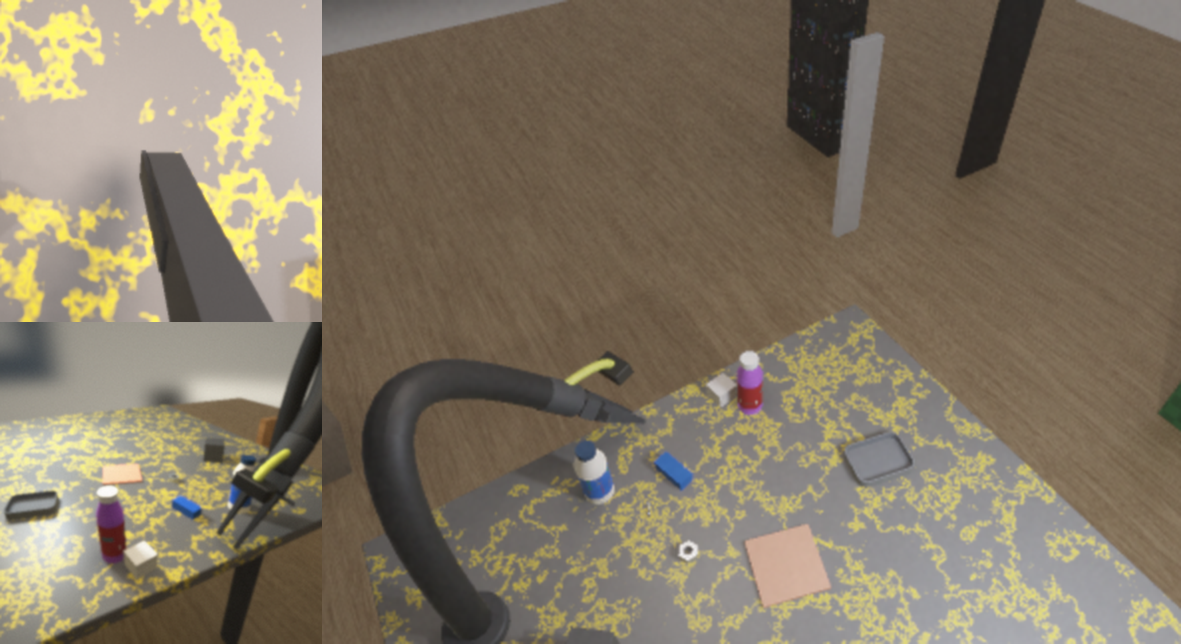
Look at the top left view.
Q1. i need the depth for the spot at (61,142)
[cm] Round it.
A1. 13 cm.

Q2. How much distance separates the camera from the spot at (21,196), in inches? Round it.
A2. 5 in.

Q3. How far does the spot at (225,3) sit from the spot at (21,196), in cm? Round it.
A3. 8 cm.

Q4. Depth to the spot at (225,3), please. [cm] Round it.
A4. 15 cm.

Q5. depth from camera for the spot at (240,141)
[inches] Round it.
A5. 6 in.

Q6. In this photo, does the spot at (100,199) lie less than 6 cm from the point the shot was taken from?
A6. Nope.

